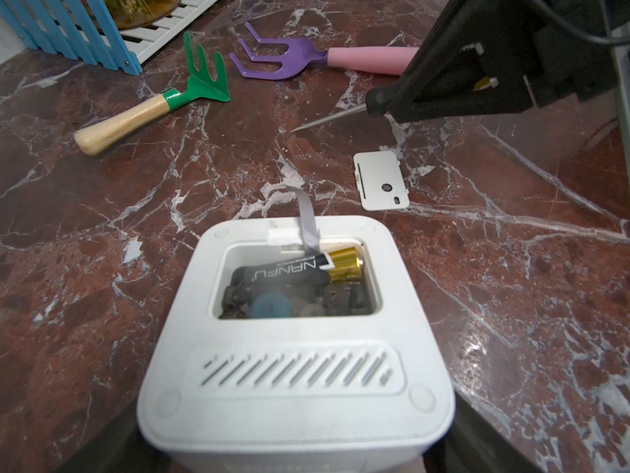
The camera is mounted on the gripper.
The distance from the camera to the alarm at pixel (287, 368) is 3 inches.
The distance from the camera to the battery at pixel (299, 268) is 4 inches.
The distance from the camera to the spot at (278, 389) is 3 inches.
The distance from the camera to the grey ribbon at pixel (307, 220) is 4 inches.
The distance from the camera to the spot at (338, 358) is 3 inches.
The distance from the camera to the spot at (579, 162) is 9 inches.
